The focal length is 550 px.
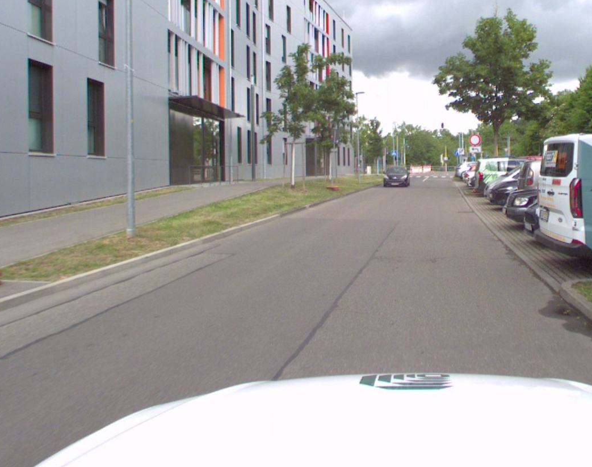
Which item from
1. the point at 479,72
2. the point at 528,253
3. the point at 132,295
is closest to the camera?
the point at 132,295

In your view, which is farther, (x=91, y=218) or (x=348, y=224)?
(x=348, y=224)

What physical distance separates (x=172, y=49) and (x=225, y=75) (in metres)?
8.08

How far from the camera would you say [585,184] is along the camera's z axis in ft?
21.5

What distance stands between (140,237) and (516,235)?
293 inches

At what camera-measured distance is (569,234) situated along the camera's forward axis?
269 inches

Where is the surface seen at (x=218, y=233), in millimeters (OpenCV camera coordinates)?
(-1489, -49, 11984)

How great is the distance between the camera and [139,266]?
8.95 meters

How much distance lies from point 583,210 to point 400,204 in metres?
14.7

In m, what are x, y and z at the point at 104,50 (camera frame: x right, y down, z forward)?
(-5.85, -5.77, 18.19)

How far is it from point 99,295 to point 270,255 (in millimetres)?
2964

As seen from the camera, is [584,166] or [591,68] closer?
[584,166]

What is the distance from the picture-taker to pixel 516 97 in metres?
27.1

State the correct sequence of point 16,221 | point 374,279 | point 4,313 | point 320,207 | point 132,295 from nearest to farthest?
point 4,313 < point 132,295 < point 374,279 < point 16,221 < point 320,207

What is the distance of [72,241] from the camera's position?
10320 millimetres

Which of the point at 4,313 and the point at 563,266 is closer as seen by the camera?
the point at 4,313

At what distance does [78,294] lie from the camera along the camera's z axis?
718 centimetres

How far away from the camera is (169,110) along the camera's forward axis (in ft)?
75.6

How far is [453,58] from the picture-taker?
1057 inches

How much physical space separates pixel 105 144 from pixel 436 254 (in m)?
12.3

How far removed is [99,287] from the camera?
764 cm

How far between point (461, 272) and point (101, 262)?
532cm

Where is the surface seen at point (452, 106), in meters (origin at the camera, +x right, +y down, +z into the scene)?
(8.10, -6.42, 26.96)
